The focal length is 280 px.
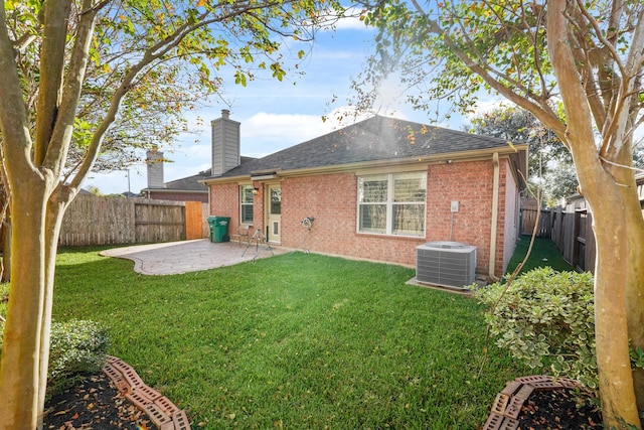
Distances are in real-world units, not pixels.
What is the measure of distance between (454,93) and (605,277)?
2.95 m

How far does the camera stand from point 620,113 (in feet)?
5.56

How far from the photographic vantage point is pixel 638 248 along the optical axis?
78.0 inches

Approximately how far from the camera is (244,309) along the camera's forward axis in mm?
4406

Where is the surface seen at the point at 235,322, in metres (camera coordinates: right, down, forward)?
(-1.22, 1.52, 3.93)

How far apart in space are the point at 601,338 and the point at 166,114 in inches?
292

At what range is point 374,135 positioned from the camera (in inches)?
370

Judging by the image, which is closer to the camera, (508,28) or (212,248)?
(508,28)

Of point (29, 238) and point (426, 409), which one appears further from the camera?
point (426, 409)

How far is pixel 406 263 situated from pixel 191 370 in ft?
18.6

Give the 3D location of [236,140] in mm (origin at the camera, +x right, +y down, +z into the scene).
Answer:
(-4118, -3607, 13484)

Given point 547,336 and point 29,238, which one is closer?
point 29,238

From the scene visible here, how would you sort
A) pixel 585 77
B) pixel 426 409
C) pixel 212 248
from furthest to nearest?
pixel 212 248 → pixel 426 409 → pixel 585 77

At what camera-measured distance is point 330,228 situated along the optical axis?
28.7ft

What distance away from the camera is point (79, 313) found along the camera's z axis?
4.13 meters

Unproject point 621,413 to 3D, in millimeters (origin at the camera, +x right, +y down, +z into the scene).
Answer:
(1835, 1215, 1706)

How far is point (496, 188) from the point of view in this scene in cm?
587

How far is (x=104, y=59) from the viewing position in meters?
4.11

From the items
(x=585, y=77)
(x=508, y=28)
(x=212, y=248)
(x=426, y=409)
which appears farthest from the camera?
(x=212, y=248)

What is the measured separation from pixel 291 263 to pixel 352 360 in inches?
186

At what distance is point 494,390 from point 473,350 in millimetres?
686

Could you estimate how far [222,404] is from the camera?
2375mm

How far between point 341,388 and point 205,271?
5.13 meters
